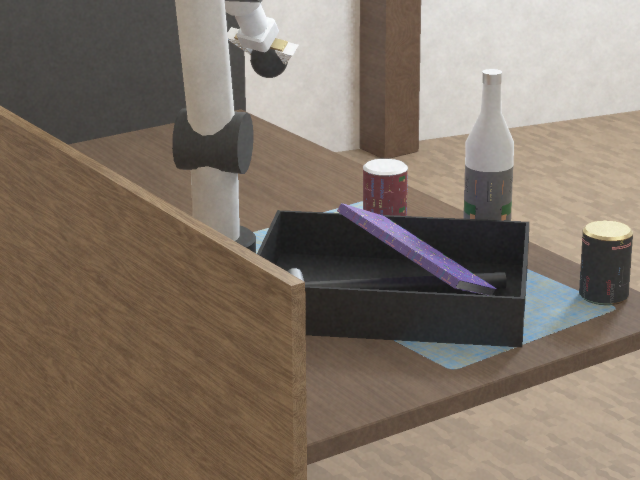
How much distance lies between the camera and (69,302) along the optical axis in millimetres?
2500

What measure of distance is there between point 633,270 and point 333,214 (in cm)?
183.1

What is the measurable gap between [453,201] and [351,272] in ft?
7.21

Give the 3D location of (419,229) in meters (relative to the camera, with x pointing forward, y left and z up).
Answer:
(2.567, -0.157, 0.017)

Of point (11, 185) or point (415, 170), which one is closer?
point (11, 185)

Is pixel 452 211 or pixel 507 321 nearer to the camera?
pixel 507 321

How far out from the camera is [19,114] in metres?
3.07

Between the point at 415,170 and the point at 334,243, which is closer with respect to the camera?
the point at 334,243

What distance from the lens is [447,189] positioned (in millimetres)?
4800

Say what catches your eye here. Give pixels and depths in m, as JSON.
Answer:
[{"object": "can", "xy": [385, 187], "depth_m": 2.663}, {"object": "bottle", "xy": [489, 157], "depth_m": 2.524}]

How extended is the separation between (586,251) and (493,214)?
0.20 meters

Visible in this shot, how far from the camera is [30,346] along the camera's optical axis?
2.68 meters

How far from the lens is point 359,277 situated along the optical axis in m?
2.52

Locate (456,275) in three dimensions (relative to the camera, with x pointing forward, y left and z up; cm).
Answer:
(234.0, -19.7, -5.1)

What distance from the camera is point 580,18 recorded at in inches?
208.63

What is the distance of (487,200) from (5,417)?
3.099 feet

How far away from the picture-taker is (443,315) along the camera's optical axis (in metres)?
2.29

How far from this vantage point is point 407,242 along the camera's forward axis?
239.3 centimetres
